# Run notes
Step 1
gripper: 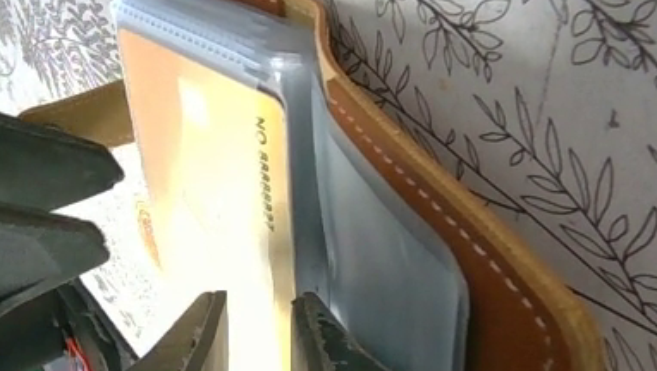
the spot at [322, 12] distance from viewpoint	0.13 m.
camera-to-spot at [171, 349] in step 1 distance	0.11 m.
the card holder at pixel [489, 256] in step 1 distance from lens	0.10 m.
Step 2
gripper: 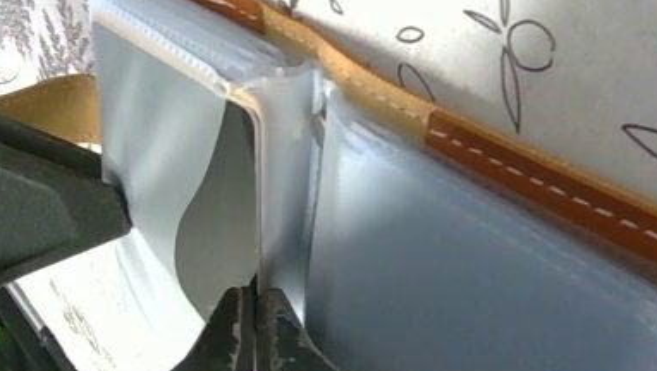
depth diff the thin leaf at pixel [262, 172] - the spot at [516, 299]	0.03 m.
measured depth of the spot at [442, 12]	0.10 m.
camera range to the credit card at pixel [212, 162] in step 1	0.15 m.
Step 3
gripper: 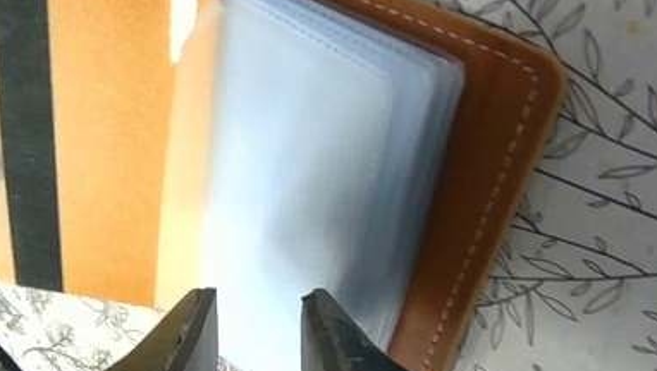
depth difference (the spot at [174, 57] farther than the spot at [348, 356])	0.05 m.
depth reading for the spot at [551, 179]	0.12 m.
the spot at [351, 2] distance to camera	0.14 m.
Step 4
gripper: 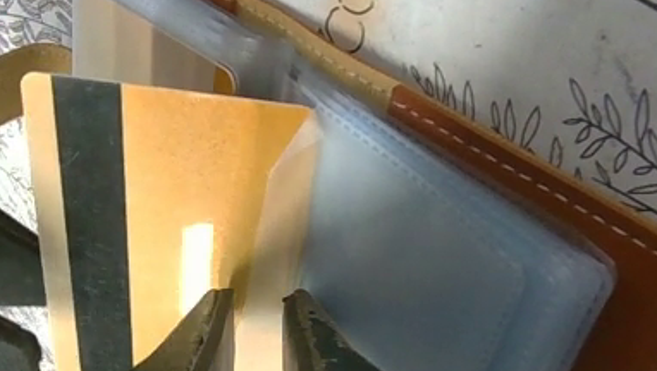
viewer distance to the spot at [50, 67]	0.20 m.
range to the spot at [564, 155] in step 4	0.11 m.
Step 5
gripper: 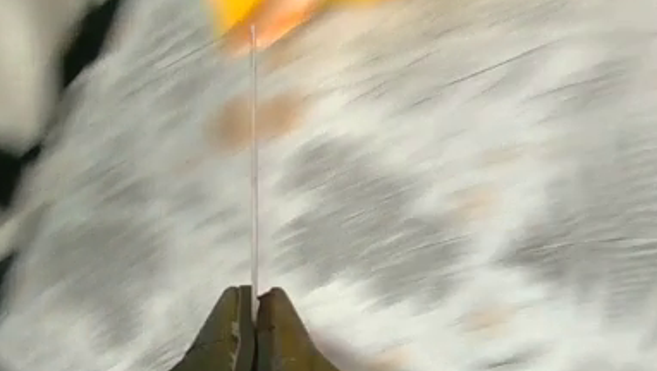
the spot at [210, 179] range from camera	0.49 m.
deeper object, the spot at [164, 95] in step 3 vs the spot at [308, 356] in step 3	The spot at [164, 95] in step 3.
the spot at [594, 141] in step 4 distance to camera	0.11 m.
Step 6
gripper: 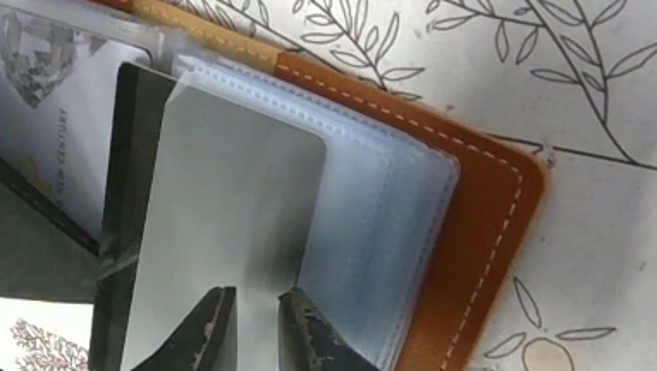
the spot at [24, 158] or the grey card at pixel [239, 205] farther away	The spot at [24, 158].
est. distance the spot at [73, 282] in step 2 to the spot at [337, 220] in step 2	0.20 m.
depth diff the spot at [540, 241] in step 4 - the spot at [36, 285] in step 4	-0.05 m.
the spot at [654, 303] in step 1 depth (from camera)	0.10 m.
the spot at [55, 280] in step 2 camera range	0.31 m.
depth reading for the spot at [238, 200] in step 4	0.14 m.
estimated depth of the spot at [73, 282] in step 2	0.29 m.
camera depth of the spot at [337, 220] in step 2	0.12 m.
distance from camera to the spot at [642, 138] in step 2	0.09 m.
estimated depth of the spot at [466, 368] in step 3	0.15 m.
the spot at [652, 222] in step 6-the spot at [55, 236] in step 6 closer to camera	The spot at [652, 222] in step 6.
